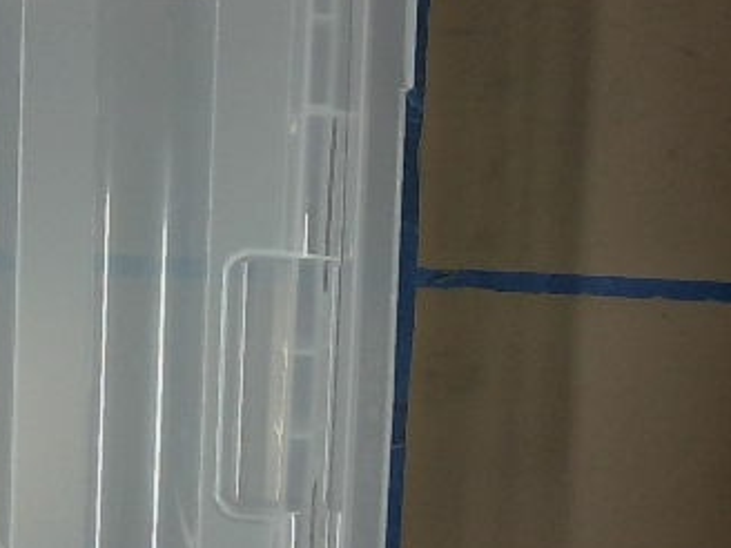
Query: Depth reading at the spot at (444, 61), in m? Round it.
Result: Approximately 0.49 m.
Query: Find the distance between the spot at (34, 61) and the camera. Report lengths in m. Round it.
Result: Approximately 0.46 m.
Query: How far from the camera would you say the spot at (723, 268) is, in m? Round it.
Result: Approximately 0.52 m.
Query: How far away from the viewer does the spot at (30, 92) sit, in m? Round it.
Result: Approximately 0.46 m.
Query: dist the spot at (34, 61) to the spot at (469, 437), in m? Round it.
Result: Approximately 0.27 m.
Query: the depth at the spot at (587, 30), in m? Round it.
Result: Approximately 0.50 m.
